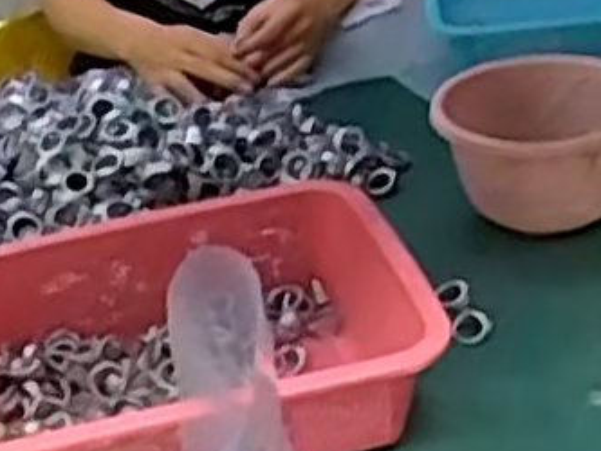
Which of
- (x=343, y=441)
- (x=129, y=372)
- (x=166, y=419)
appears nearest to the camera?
(x=166, y=419)

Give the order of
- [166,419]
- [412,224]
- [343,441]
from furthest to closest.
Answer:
[412,224] > [343,441] > [166,419]

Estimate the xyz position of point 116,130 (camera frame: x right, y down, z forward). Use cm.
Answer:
(-14.2, -7.3, 95.5)

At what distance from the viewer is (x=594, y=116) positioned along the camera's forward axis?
102.6 centimetres

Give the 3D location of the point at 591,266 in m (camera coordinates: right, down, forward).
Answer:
(0.200, 0.027, 0.903)

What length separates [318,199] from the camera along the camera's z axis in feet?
2.818

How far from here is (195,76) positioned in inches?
46.67

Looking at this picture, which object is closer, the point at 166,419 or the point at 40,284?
the point at 166,419

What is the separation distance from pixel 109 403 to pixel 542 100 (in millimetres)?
439

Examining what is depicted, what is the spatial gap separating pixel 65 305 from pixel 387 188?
11.03 inches

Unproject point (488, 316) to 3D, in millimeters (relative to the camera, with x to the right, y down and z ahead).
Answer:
(119, 58, 829)

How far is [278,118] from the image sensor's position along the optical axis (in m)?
1.041

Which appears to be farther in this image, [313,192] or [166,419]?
[313,192]

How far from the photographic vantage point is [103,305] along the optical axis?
888 mm

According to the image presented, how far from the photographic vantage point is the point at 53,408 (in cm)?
78.6

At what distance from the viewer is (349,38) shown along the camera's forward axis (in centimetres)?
130.4

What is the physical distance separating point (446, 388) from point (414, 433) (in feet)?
0.175

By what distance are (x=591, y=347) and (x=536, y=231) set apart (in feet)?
0.575

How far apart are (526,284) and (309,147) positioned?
0.768 ft

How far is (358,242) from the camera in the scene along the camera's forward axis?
0.842 metres

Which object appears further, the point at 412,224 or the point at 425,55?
the point at 425,55

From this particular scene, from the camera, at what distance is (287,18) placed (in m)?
1.297

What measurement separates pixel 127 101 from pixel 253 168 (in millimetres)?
114
